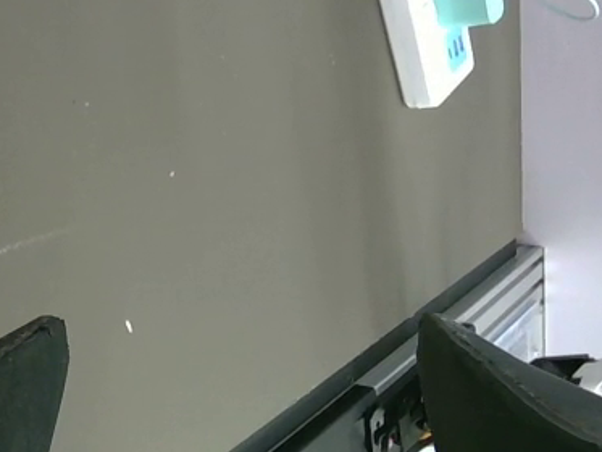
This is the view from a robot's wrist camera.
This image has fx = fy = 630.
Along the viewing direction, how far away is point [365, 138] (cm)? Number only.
51.0
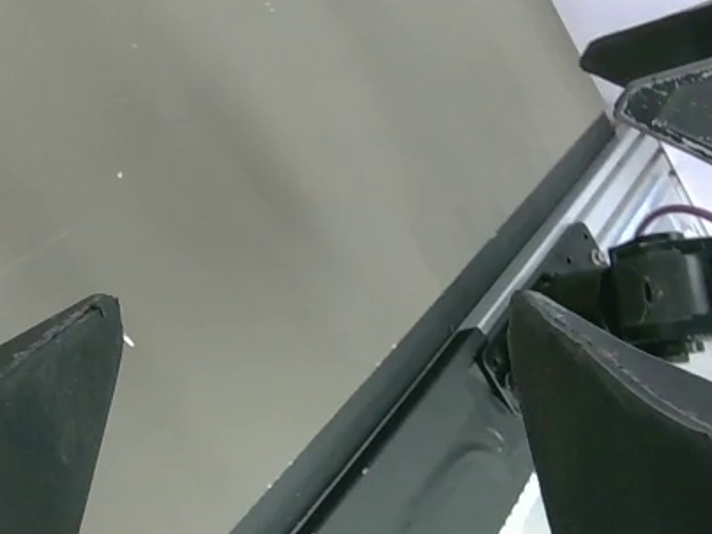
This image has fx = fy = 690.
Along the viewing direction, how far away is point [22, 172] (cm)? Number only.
33.6
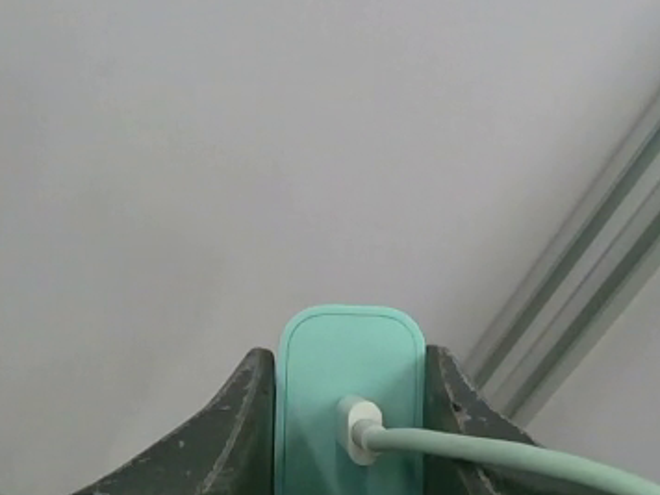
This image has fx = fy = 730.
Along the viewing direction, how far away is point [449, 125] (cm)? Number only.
28.7
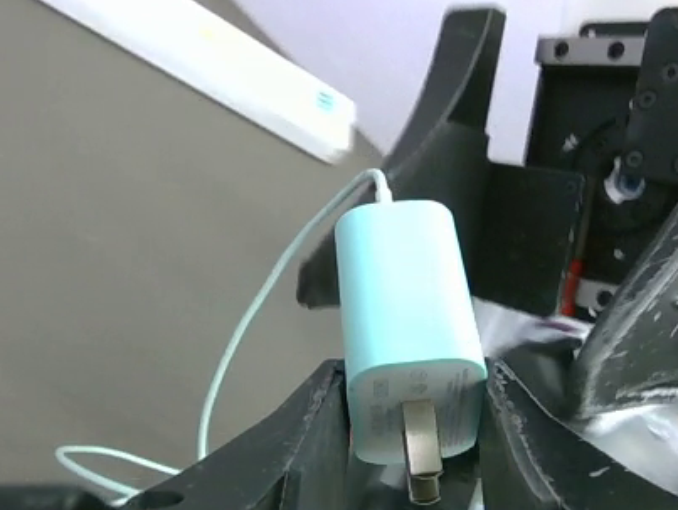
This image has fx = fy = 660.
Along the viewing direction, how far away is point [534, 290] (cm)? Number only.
21.8
